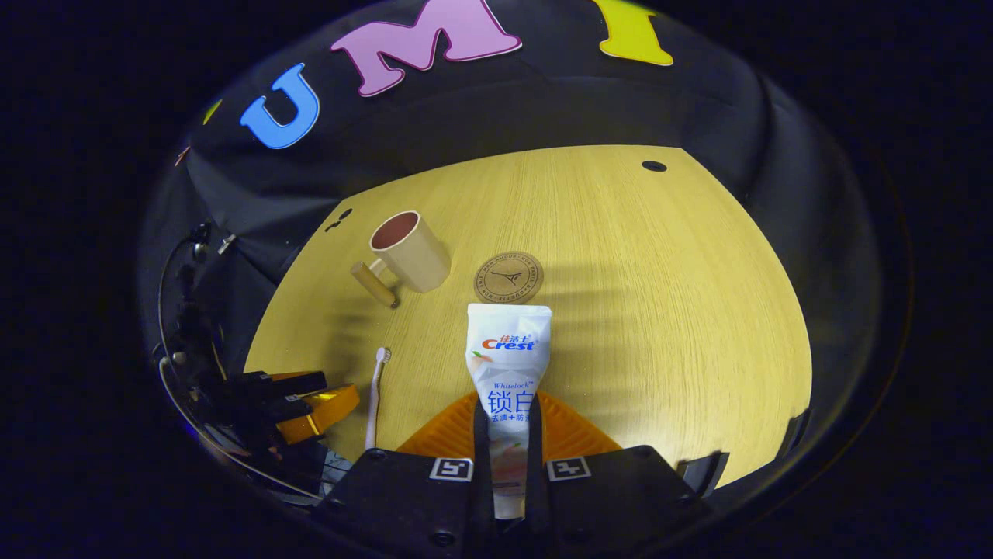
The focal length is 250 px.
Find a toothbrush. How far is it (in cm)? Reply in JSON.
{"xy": [381, 352], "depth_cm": 28.7}
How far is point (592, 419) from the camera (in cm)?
18.6
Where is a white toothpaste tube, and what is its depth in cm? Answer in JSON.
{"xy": [508, 338], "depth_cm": 14.0}
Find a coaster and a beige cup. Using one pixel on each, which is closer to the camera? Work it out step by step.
Coaster: at (512, 274), depth ≈ 31.8 cm
Beige cup: at (408, 249), depth ≈ 28.3 cm
Comparison: 28.3 < 31.8
Closer: beige cup
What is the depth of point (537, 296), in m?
0.287
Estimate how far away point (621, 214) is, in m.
0.333
